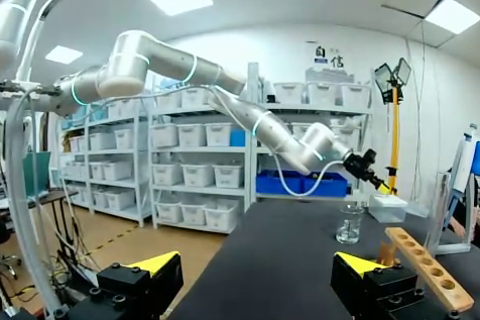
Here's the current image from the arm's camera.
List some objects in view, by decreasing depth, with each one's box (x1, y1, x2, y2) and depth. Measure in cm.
white storage bin: [106, 190, 135, 211]; 242.6 cm
white storage bin: [90, 162, 105, 181]; 242.5 cm
white storage bin: [103, 161, 132, 181]; 240.1 cm
white storage bin: [89, 132, 116, 151]; 234.3 cm
white storage bin: [155, 201, 182, 223]; 222.7 cm
white storage bin: [152, 164, 183, 186]; 216.8 cm
white storage bin: [181, 200, 206, 225]; 216.3 cm
white storage bin: [183, 165, 214, 187]; 213.2 cm
white storage bin: [214, 166, 244, 188]; 212.0 cm
white storage bin: [177, 124, 207, 147]; 210.6 cm
white storage bin: [204, 200, 239, 232]; 210.4 cm
white storage bin: [206, 123, 233, 146]; 207.8 cm
white storage bin: [182, 89, 208, 108]; 207.2 cm
white storage bin: [151, 124, 178, 148]; 206.1 cm
blue plastic bin: [230, 130, 246, 147]; 204.3 cm
blue plastic bin: [256, 170, 304, 195]; 195.3 cm
white storage bin: [274, 83, 305, 104]; 193.9 cm
white storage bin: [307, 83, 337, 106]; 184.6 cm
blue plastic bin: [302, 173, 348, 198]; 183.8 cm
clear glass beaker: [336, 204, 365, 244]; 46.0 cm

